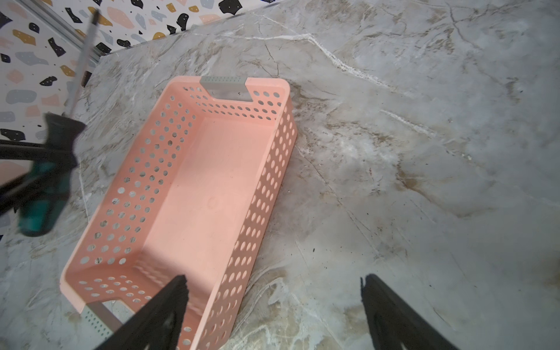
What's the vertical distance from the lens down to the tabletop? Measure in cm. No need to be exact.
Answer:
24cm.
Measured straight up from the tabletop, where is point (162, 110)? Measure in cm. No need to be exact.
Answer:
7cm.
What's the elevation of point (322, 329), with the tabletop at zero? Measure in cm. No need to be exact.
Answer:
0cm.
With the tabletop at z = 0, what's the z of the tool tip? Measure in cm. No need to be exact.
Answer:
14cm.
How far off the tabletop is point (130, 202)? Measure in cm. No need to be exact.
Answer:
5cm.
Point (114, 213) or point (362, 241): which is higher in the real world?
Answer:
Point (114, 213).
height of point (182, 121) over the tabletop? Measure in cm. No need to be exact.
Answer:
4cm.
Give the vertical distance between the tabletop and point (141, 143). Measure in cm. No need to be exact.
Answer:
8cm.
